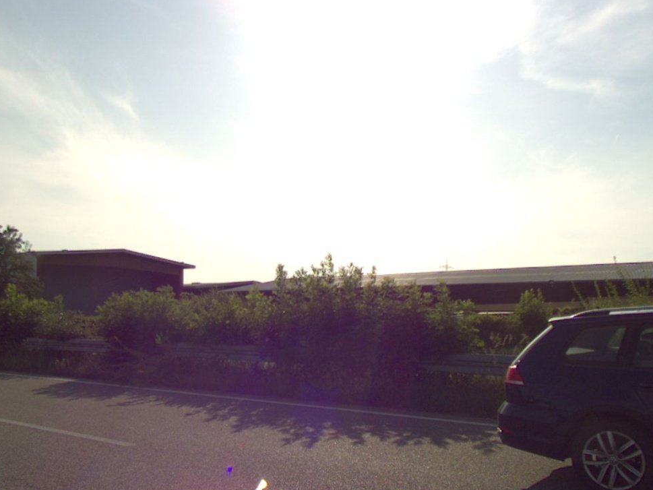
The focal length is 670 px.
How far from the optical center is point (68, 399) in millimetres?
11201

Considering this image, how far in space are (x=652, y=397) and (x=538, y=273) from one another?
6989cm

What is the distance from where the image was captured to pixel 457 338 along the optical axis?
10.6 m

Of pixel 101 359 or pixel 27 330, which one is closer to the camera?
pixel 101 359

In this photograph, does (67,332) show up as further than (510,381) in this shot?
Yes

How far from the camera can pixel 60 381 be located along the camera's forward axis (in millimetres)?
14328

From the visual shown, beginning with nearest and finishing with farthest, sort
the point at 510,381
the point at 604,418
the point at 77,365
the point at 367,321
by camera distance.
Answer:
the point at 604,418
the point at 510,381
the point at 367,321
the point at 77,365

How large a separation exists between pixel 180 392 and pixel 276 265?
302 centimetres

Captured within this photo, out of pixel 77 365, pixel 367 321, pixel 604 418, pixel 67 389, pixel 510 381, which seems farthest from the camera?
pixel 77 365

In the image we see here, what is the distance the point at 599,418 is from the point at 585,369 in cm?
40

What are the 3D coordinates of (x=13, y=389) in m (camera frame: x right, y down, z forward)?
(-6.25, 2.79, 12.76)

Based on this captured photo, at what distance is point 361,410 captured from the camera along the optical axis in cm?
978

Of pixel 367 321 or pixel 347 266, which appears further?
pixel 347 266

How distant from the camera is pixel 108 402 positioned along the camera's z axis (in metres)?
10.8

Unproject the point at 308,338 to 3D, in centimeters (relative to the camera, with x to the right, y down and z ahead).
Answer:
(-31, 156, 1146)

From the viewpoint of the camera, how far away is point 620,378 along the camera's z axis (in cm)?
526

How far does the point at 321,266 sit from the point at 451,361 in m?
6.44

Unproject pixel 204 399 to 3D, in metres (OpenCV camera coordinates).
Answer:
(-2.08, 2.54, 11.11)

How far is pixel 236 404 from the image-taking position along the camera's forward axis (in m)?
10.6

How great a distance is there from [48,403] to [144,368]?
2907mm

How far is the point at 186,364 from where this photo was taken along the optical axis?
537 inches

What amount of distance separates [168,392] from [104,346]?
3.83 m

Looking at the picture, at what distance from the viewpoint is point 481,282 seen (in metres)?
70.1
